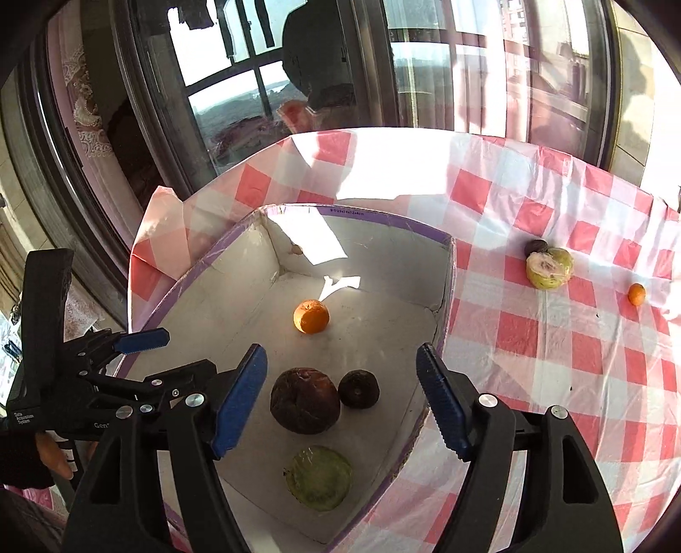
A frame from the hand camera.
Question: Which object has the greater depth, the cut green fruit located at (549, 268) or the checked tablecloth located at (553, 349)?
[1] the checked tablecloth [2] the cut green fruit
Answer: [2] the cut green fruit

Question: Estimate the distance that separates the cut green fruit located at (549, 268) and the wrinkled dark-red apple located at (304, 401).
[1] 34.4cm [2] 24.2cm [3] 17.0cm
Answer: [1] 34.4cm

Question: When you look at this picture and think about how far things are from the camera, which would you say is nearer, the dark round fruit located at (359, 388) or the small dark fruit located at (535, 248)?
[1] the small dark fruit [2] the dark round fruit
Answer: [2] the dark round fruit

